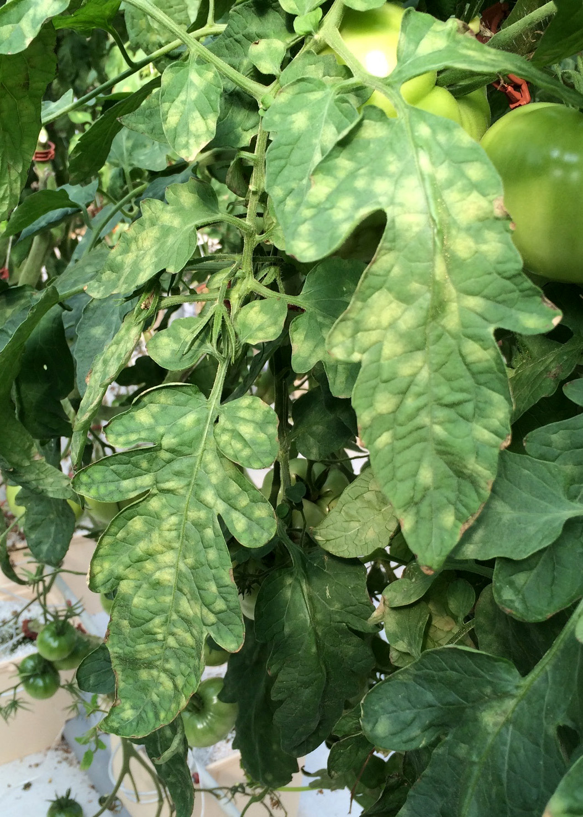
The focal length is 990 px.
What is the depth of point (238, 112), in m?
0.441
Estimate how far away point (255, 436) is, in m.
0.409
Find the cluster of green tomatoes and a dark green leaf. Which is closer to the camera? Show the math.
Cluster of green tomatoes: pixel (54, 657), depth ≈ 85.3 cm
Dark green leaf: pixel (314, 642), depth ≈ 47.8 cm
Depths: 47.8 < 85.3
Closer: dark green leaf
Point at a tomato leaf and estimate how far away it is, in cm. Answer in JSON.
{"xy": [427, 307], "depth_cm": 35.0}
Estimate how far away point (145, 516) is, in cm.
41.0
